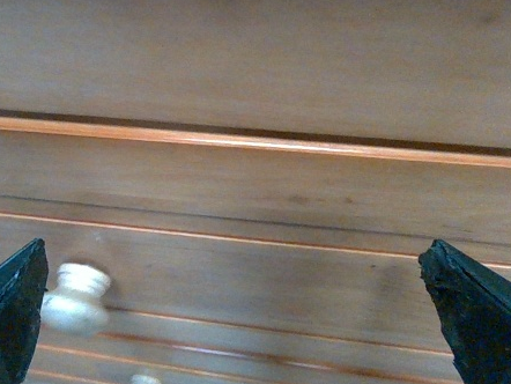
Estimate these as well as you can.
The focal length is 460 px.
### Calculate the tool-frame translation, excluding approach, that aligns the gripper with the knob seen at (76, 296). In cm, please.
Go 4.1 centimetres to the left and 3.4 centimetres down.

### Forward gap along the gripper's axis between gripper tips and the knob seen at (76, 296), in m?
0.018 metres forward.

